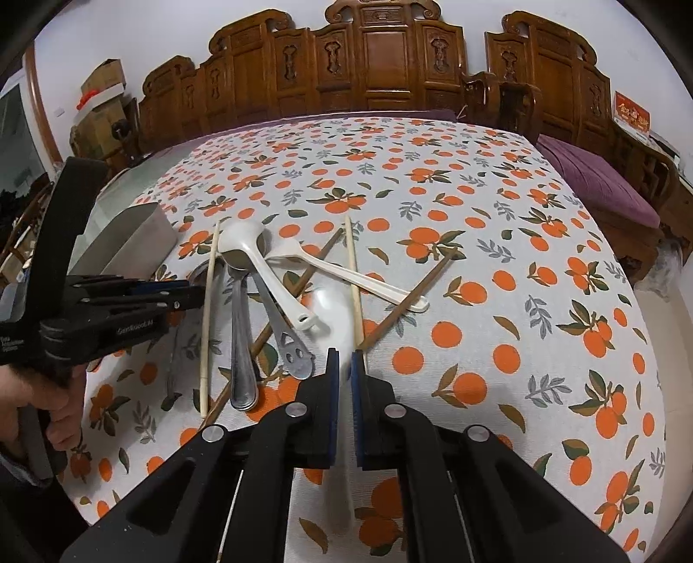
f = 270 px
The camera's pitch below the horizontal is 48 deg.
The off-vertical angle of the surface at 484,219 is 90 deg.
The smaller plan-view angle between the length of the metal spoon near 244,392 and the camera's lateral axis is 75 deg.
